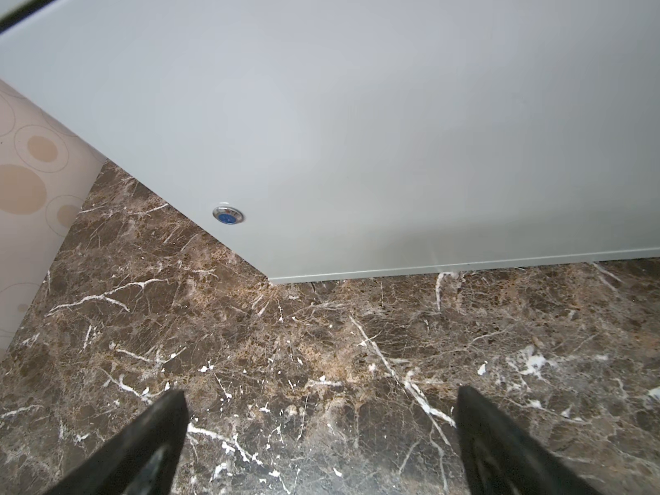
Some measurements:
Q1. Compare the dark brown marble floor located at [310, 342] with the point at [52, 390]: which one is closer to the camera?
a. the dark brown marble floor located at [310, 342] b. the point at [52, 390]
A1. a

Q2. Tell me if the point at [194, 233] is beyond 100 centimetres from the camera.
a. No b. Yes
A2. a

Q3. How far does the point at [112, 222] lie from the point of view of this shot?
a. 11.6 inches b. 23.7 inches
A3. b

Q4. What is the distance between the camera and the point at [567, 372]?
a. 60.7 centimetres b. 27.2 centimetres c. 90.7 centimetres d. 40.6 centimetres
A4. b

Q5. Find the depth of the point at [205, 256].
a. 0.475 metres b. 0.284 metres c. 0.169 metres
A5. a

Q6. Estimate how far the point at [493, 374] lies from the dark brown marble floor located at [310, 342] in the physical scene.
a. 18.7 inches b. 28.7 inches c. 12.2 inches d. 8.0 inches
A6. d

